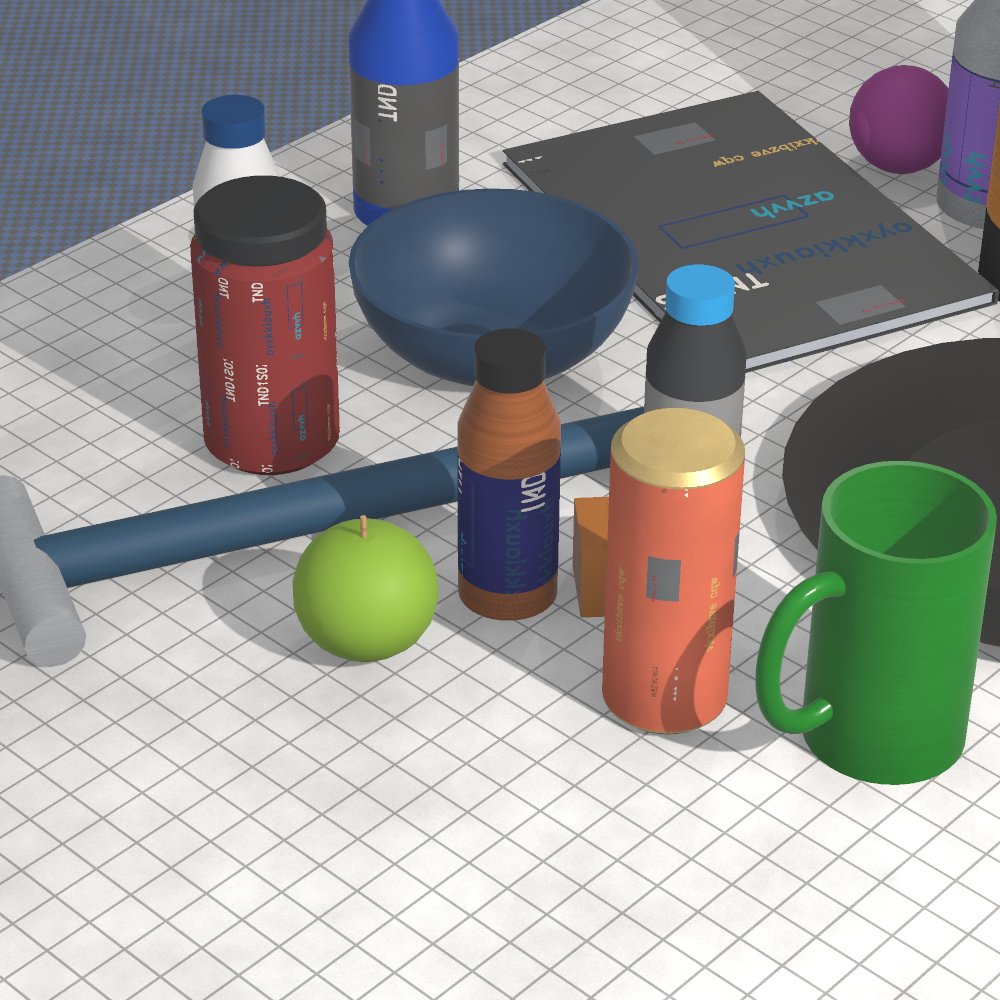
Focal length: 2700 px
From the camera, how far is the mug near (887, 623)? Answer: Roughly 3.5 ft from the viewpoint.
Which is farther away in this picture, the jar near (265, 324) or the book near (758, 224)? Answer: That would be the book.
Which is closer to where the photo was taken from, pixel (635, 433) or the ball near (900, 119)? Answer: Pretty sure it's pixel (635, 433).
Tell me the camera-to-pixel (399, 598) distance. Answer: About 3.7 ft from the camera.
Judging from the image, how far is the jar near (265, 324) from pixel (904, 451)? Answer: Roughly 1.0 ft.
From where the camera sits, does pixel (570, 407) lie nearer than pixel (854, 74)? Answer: yep
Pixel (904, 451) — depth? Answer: Estimated at 4.2 ft.
